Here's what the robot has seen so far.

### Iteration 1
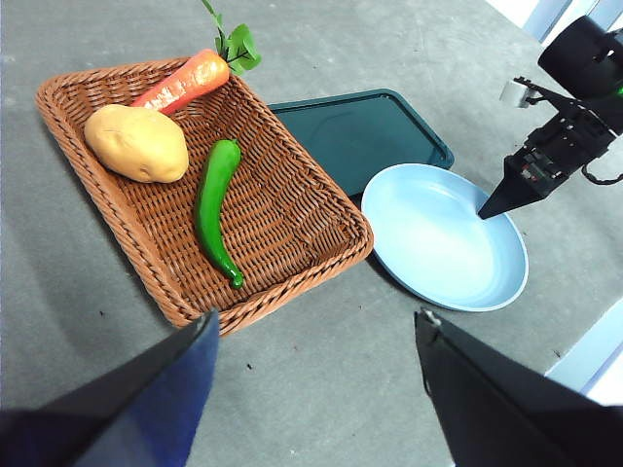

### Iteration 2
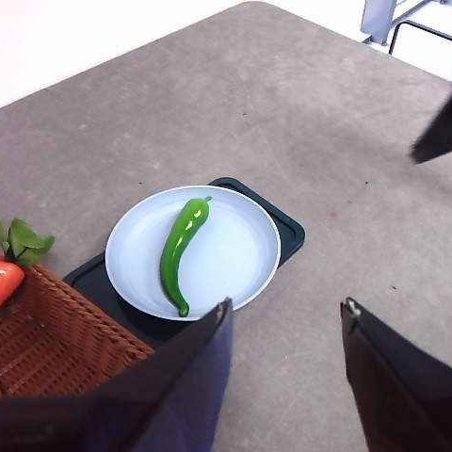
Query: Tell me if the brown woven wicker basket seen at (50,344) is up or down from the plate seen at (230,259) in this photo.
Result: down
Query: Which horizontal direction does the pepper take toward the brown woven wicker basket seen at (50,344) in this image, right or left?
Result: left
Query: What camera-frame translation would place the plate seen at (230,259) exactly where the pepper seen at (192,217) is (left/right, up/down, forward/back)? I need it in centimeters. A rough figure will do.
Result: left: 5 / up: 5 / forward: 2
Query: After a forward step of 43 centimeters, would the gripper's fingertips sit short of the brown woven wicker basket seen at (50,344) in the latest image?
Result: No.
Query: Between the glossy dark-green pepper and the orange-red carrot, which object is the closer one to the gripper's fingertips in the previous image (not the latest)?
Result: glossy dark-green pepper
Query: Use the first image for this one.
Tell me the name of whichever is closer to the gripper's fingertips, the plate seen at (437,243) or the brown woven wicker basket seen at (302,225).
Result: brown woven wicker basket
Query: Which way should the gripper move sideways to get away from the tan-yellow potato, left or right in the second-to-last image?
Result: right
